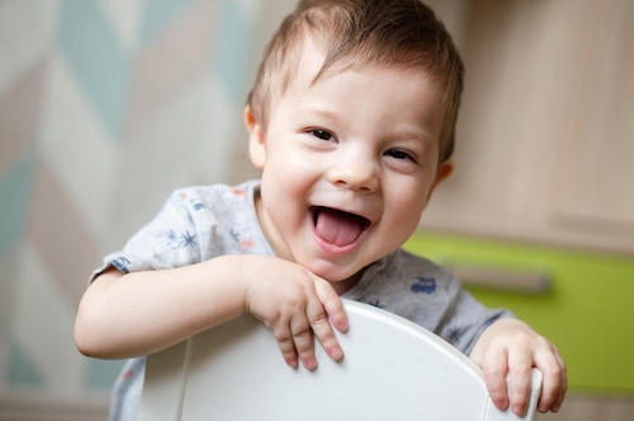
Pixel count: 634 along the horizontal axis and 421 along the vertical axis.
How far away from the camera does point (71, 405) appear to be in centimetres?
178

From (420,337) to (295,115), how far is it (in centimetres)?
23

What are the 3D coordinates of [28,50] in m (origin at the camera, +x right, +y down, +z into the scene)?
(-0.57, -0.32, 1.67)

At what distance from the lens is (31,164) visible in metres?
1.72

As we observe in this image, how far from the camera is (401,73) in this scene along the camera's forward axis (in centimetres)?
68

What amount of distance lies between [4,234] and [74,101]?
31cm

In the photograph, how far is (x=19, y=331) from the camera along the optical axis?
1.75 meters

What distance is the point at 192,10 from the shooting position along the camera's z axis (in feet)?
5.79

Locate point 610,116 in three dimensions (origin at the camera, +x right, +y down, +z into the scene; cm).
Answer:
(57, -18, 162)

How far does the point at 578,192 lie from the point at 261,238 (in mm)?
998

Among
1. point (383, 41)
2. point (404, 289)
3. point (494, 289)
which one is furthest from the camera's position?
point (494, 289)

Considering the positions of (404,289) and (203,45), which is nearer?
(404,289)

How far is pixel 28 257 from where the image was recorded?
1.74m

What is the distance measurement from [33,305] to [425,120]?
128 cm

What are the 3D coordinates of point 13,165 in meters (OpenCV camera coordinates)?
(-0.61, -0.09, 1.70)

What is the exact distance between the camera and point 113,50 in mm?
1725

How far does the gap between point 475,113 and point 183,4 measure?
68 centimetres

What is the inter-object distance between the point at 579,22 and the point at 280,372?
50.0 inches

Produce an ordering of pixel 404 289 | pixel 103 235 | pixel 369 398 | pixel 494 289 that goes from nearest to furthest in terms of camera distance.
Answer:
pixel 369 398 → pixel 404 289 → pixel 494 289 → pixel 103 235

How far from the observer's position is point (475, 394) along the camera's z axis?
1.84ft

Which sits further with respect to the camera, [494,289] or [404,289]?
[494,289]

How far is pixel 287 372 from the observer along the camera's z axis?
59 centimetres

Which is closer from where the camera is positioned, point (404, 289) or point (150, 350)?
point (150, 350)
